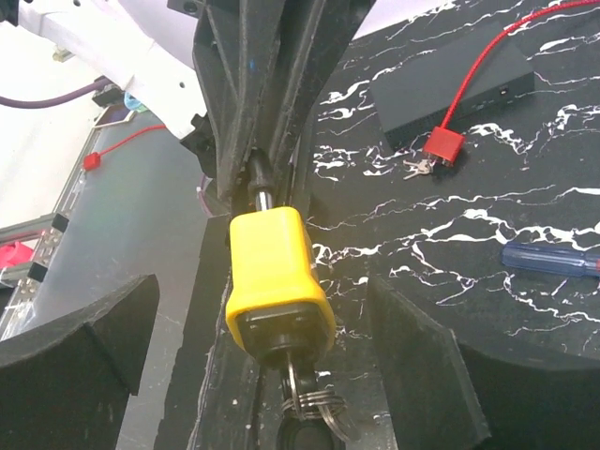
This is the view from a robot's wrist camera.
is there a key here Yep
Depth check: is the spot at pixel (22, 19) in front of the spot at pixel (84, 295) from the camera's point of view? Yep
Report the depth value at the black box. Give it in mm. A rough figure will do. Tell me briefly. 473 mm.
